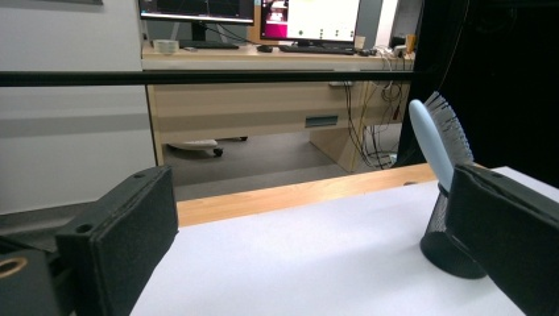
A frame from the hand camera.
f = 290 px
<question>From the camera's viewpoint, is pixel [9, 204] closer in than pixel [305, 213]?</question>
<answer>No.</answer>
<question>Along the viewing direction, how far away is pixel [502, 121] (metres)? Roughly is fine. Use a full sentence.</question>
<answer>The picture puts pixel [502, 121] at a depth of 1.4 m.</answer>
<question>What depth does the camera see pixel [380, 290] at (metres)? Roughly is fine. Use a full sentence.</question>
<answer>Looking through the camera, pixel [380, 290] is about 0.3 m away.</answer>
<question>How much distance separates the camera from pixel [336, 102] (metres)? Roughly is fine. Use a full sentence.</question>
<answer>The camera sees pixel [336, 102] at a depth of 1.6 m.</answer>
